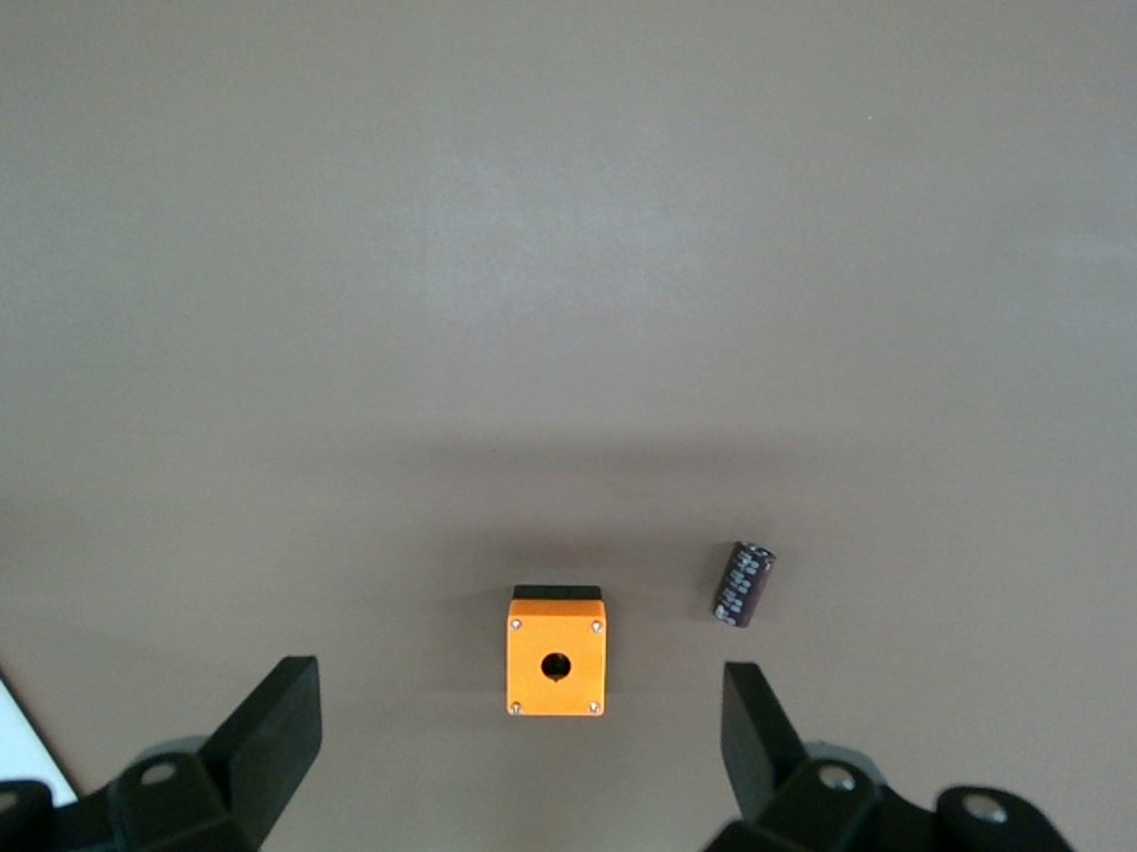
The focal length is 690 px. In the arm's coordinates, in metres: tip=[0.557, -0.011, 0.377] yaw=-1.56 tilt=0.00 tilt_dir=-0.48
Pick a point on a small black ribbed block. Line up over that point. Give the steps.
Small black ribbed block: pixel (747, 583)
Going straight down, the gripper lands at: (553, 450)
Offset right in the image ≈ 0.150 m
Offset up in the image ≈ -0.103 m
Image right, in the arm's axes = (cos(yaw), sin(yaw)) = (cos(-1.56), sin(-1.56)) = (0.011, -1.000)
Image up, in the arm's axes = (-sin(yaw), cos(yaw)) = (1.000, 0.011)
Move = offset right × image right + offset up × image up = 0.150 × (0.011, -1.000) + (-0.103) × (1.000, 0.011) = (-0.101, -0.151) m
Goal = tip + move = (0.557, -0.011) + (-0.101, -0.151) = (0.456, -0.162) m
Length of the move = √((-0.101)² + (-0.151)²) = 0.182 m
Already lined up (within 0.02 m)? 0.182 ≥ 0.02, so no
